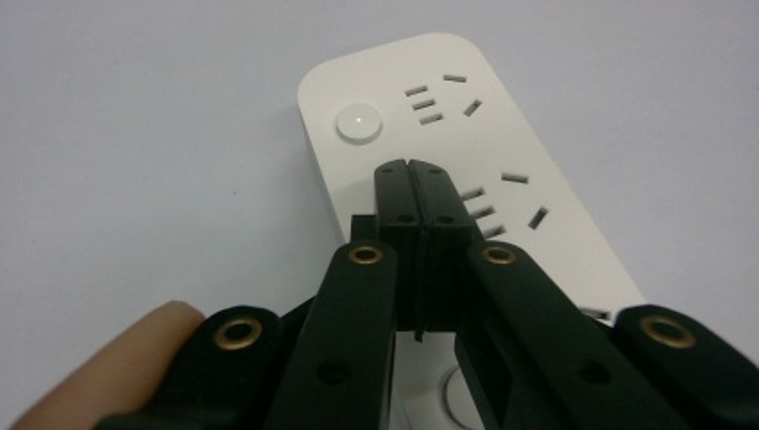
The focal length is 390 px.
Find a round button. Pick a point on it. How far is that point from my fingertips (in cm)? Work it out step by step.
Where the fingertips would meet: at (414, 222), depth ~ 11.2 cm
Round button: at (358, 124), depth ~ 12.9 cm
Forward = object depth - fingertip depth = 12.9 - 11.2 = 1.7 cm
Right of the fingertips ~ -1.7 cm
Down from the fingertips ~ -3.2 cm
Total distance = sqrt(forward**2 + right**2 + down**2) = sqrt(1.7**2 + (-1.7)**2 + (-3.2)**2) = 4.0 cm
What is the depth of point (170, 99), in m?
0.182
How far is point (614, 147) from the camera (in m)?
0.159
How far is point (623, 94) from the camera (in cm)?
17.1
